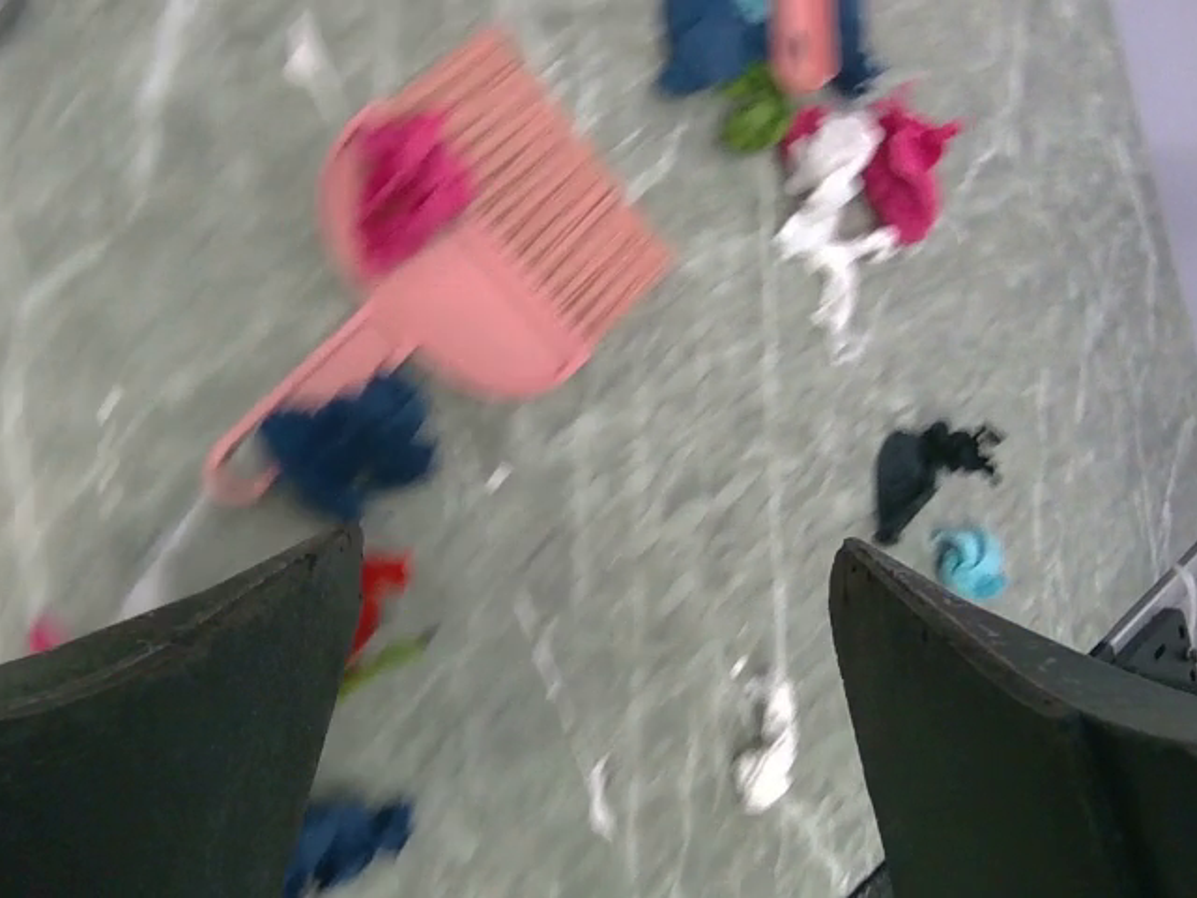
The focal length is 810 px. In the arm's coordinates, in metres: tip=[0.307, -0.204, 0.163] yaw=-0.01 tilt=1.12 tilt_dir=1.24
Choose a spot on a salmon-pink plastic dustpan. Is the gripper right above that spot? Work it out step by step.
Salmon-pink plastic dustpan: at (498, 307)
Spot straight below the gripper: (363, 555)
Error right in the picture ≈ 0.042 m
Error up in the picture ≈ 0.094 m
Picture right, in the arm's axes = (cos(yaw), sin(yaw)) = (cos(-0.01), sin(-0.01)) = (1.000, -0.010)
Picture up, in the arm's axes = (-sin(yaw), cos(yaw)) = (0.010, 1.000)
Move = error right × picture right + error up × picture up = 0.042 × (1.000, -0.010) + 0.094 × (0.010, 1.000) = (0.043, 0.094) m
Target = tip + move = (0.307, -0.204) + (0.043, 0.094) = (0.350, -0.110) m
Length of the move = √(0.043² + 0.094²) = 0.103 m
Lined up (within 0.02 m)? 0.103 ≥ 0.02, so no
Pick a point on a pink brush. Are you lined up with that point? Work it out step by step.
Pink brush: at (807, 60)
Spot straight below the gripper: (363, 555)
Error right in the picture ≈ 0.174 m
Error up in the picture ≈ 0.227 m
Picture right, in the arm's axes = (cos(yaw), sin(yaw)) = (cos(-0.01), sin(-0.01)) = (1.000, -0.010)
Picture up, in the arm's axes = (-sin(yaw), cos(yaw)) = (0.010, 1.000)
Move = error right × picture right + error up × picture up = 0.174 × (1.000, -0.010) + 0.227 × (0.010, 1.000) = (0.176, 0.225) m
Target = tip + move = (0.307, -0.204) + (0.176, 0.225) = (0.483, 0.021) m
Length of the move = √(0.176² + 0.225²) = 0.286 m
Lined up (within 0.02 m)? 0.286 ≥ 0.02, so no
